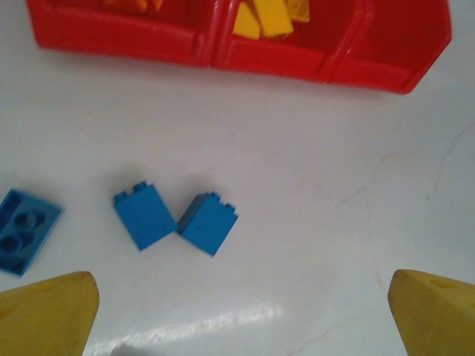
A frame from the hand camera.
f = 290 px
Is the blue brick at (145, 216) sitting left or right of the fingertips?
Left

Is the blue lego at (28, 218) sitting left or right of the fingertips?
Left

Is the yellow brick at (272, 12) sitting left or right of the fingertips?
Right

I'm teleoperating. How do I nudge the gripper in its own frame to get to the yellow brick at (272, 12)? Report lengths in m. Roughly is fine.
Right: 0.03 m, up: 0.09 m, forward: 0.23 m

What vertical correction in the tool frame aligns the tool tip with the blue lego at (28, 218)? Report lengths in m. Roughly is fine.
Down: 0.03 m

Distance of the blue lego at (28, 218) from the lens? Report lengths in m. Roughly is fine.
0.19 m

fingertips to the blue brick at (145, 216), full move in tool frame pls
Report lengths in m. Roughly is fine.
Left: 0.07 m, down: 0.04 m, forward: 0.10 m

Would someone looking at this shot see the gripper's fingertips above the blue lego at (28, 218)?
No

